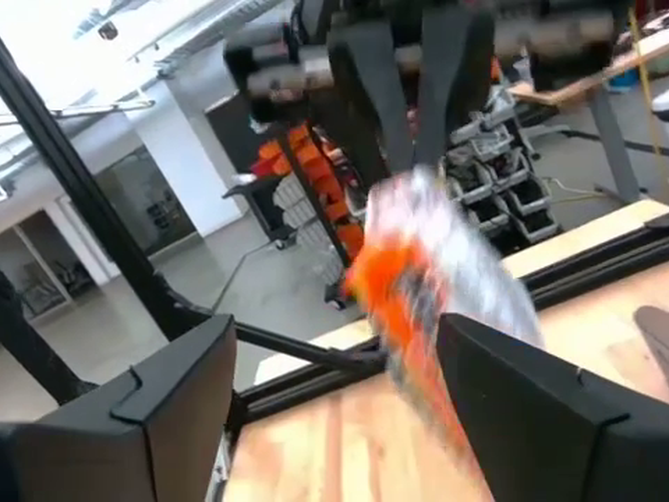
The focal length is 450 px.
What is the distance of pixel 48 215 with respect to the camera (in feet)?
15.84

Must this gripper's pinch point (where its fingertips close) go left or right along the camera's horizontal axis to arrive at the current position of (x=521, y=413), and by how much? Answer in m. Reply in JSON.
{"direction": "right", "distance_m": 0.030}

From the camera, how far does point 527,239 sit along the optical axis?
2207 mm

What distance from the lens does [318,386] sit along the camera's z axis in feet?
2.32

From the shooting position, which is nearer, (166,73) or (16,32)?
(16,32)

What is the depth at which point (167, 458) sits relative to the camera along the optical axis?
0.06m

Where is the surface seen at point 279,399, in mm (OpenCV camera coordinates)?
(-90, 240, 721)

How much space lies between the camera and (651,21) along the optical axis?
220.3 cm

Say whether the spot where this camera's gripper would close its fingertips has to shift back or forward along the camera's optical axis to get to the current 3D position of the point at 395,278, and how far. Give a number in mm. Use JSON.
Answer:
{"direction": "forward", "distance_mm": 30}

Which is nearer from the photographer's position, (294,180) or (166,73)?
(294,180)

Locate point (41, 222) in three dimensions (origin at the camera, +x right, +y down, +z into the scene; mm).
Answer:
(-3344, -326, 4815)

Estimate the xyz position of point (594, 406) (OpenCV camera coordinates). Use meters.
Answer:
(0.035, 0.021, 0.065)

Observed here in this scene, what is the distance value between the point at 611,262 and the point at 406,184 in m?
0.60

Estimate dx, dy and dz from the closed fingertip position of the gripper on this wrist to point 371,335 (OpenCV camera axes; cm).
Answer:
(6.2, 12.7, 67.7)

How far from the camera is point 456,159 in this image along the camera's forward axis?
2.23 m

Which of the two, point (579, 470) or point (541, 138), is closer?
point (579, 470)

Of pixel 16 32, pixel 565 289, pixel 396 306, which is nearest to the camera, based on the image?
pixel 396 306

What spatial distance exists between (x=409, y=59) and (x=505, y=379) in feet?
0.57

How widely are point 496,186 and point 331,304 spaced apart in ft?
4.17

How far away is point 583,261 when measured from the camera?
67.7cm

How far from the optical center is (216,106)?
14.351 feet

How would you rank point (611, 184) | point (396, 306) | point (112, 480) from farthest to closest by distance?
1. point (611, 184)
2. point (396, 306)
3. point (112, 480)

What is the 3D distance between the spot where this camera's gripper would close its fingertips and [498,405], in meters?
0.04

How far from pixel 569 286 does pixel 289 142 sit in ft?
7.05

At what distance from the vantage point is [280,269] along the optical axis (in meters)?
4.03

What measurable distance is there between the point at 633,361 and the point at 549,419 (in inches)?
20.92

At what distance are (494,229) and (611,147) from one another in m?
0.75
